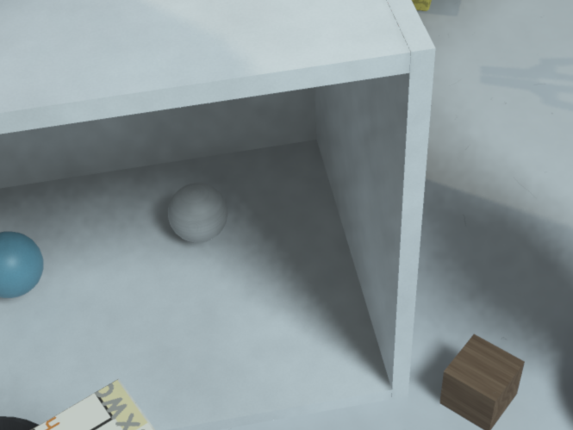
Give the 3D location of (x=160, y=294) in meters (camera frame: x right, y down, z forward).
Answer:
(-0.081, 0.051, 0.570)

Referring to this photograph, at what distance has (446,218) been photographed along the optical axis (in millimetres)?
617

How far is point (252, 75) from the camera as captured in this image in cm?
33.9

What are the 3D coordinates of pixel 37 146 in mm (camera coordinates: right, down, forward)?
(-177, -48, 629)

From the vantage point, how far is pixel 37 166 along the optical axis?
0.641 metres

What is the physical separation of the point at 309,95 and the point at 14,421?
33.3 cm

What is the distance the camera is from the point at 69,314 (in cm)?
56.2

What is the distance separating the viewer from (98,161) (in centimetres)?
64.7

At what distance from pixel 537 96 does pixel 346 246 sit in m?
0.227

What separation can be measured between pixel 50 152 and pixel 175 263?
0.429 feet

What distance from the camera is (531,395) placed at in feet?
1.682

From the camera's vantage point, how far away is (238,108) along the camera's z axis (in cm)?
63.5

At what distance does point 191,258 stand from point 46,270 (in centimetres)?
9.7

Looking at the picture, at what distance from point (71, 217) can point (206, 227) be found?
11.0 cm

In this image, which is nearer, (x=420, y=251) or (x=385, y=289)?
(x=385, y=289)

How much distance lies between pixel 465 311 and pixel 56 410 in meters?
0.257

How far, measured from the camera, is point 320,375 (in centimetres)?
51.9

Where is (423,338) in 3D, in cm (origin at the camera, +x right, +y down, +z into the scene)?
(8.5, 7.6, 54.6)

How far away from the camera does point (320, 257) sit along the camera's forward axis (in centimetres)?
58.5
